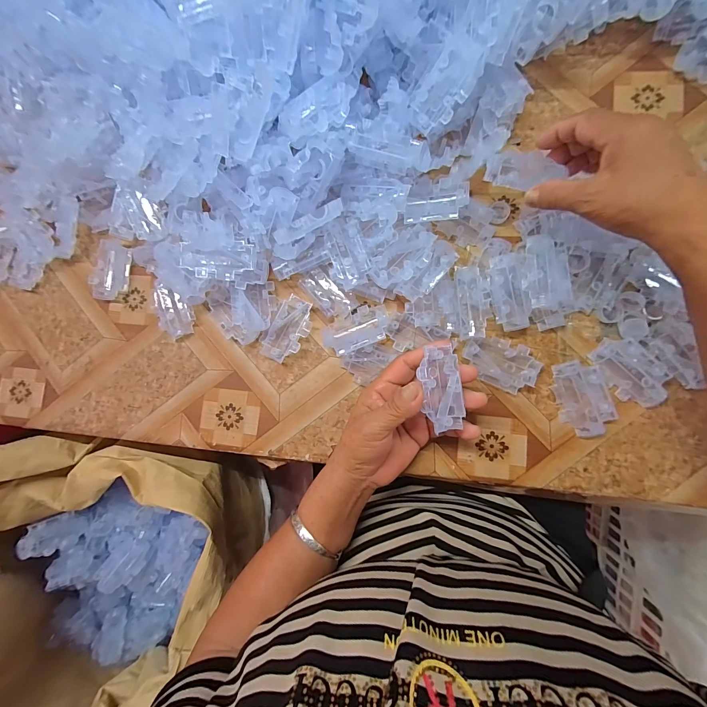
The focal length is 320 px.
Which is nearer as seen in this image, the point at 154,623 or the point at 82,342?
the point at 82,342

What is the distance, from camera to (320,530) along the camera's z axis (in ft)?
0.916

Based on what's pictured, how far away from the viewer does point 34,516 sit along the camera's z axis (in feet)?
1.448

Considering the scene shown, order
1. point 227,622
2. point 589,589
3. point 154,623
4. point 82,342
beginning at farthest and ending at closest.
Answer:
point 154,623 → point 82,342 → point 589,589 → point 227,622

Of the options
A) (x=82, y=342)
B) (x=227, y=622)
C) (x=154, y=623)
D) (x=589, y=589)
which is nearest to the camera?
(x=227, y=622)

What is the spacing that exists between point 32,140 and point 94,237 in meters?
0.106

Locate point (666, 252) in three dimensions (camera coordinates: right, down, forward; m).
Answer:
(0.208, -0.067, 0.213)

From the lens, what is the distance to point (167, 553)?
47.2 cm

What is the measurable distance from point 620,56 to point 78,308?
0.657m

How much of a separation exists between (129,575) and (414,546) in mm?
432

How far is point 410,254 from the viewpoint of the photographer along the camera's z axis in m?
0.311

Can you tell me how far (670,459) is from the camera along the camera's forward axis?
291 mm

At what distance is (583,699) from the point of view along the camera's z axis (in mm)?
151

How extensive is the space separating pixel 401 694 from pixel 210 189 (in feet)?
1.295

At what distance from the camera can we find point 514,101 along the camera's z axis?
29.9cm

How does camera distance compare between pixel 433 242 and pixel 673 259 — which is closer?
pixel 673 259

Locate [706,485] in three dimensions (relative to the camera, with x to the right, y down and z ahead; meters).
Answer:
(0.315, 0.118, 0.287)

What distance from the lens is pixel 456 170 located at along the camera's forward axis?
30.3 cm

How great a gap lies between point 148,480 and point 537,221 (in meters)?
0.513

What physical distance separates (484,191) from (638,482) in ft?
1.026

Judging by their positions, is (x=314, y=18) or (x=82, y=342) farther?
(x=82, y=342)

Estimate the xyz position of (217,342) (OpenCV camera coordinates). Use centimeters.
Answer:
(-14.7, -1.2, 34.7)

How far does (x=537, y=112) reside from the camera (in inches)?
13.12
